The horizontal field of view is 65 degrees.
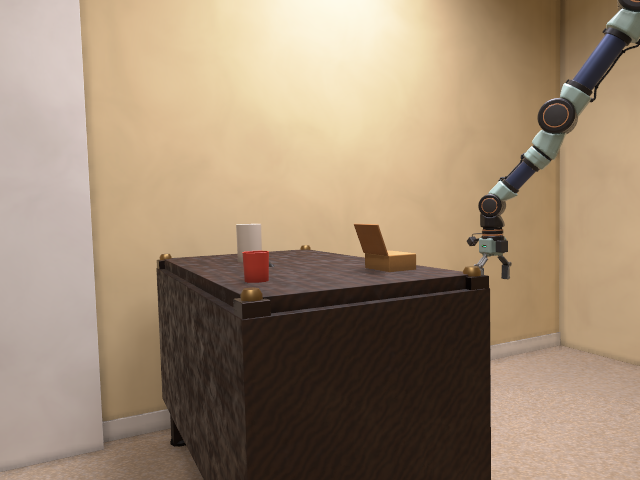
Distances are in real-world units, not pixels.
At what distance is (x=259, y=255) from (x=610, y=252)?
8.639ft

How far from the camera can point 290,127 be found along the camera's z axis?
249.6cm

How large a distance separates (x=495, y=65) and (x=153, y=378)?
2630 mm

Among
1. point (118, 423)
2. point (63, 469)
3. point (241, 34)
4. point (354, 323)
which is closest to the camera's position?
point (354, 323)

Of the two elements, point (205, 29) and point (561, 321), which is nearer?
point (205, 29)

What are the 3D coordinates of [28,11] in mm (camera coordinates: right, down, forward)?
(-1110, -870, 1908)

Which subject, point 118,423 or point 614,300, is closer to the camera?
point 118,423

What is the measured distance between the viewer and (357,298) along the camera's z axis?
1.234 m

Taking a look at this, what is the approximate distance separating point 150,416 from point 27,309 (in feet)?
2.319

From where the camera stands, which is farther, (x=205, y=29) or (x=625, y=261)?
(x=625, y=261)

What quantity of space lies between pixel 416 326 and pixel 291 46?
172.0 cm

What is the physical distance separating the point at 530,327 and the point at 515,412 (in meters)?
1.100

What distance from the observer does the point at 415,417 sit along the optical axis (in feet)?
4.265

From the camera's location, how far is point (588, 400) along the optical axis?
2482 millimetres

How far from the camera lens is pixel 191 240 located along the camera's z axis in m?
2.302

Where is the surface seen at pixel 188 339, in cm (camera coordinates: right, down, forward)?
(-42.0, 31.7, 159.9)

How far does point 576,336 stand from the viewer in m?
3.338

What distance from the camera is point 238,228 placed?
1877mm

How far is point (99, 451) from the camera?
208.3cm

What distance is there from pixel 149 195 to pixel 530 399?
6.845 ft

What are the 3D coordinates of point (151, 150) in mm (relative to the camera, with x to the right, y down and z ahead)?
(-742, -394, 2206)

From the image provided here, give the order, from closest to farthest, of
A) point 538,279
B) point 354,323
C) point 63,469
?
point 354,323 → point 63,469 → point 538,279

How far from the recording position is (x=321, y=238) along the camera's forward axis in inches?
102.40
